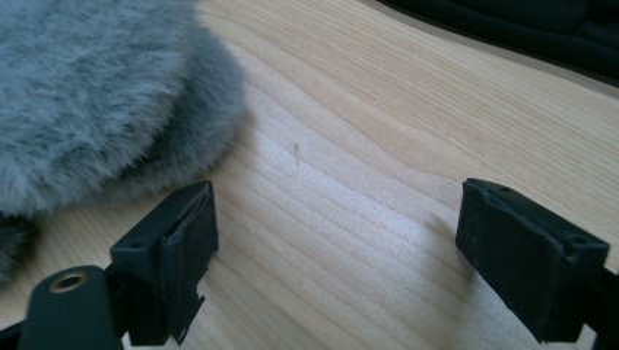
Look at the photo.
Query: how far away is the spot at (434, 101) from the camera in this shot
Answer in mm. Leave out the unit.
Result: 133
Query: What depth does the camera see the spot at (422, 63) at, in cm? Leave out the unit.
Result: 14.4
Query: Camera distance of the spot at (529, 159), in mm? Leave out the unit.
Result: 119
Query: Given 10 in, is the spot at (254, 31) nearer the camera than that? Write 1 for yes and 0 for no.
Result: 1
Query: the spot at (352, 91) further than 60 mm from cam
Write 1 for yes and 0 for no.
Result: 1
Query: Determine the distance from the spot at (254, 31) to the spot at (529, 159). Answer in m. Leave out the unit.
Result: 0.132
